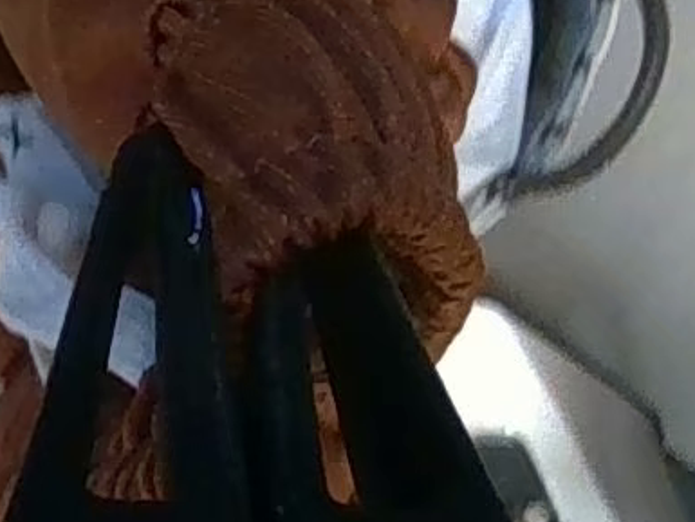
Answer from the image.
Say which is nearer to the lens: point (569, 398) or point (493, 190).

Point (493, 190).

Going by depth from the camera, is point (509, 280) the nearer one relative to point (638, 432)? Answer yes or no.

No.

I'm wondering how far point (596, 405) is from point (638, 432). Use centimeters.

3.6cm.

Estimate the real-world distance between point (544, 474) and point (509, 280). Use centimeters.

27.7cm.

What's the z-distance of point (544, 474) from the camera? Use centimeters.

83.6cm.

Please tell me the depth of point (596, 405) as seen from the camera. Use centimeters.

83.2cm.

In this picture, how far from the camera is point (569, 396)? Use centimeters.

82.3cm.

